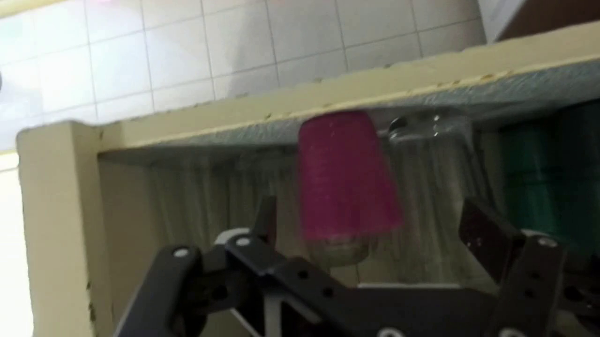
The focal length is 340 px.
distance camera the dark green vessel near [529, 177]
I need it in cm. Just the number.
41.3
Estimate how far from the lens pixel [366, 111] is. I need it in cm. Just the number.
24.8
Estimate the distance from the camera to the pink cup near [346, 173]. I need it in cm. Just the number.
23.0
